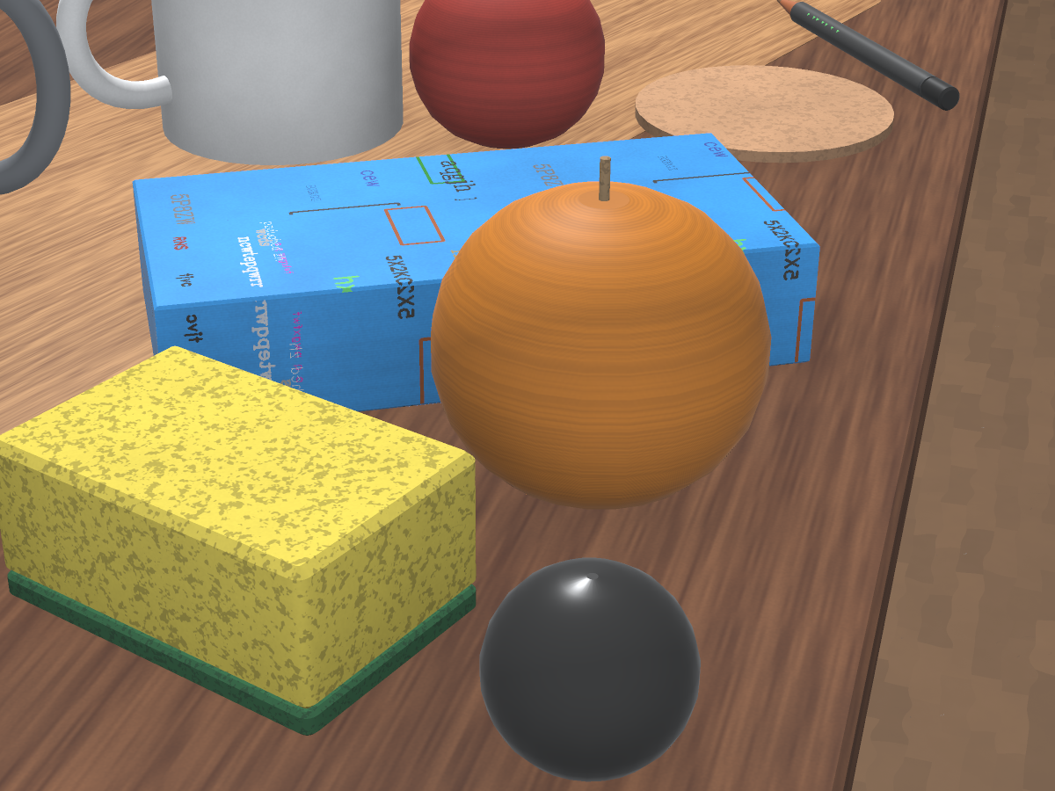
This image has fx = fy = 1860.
Q: Determine the distance from the pen at (873, 54) to the ball at (590, 669).
A: 46.3 centimetres
Q: Compare the depth of the ball at (590, 669) and the coaster at (767, 112). Which is farther?
A: the coaster
Q: I need to know if the sponge at (240, 533) is closer than 19 centimetres to the camera.
A: nope
Q: Would the spot at pixel (634, 302) be farther from the viewpoint than the pen at (873, 54)?
A: nope
Q: depth from camera for the spot at pixel (847, 739)
A: 37.7 centimetres
Q: Distance of the spot at pixel (753, 608) from the lens?
A: 41.6 centimetres
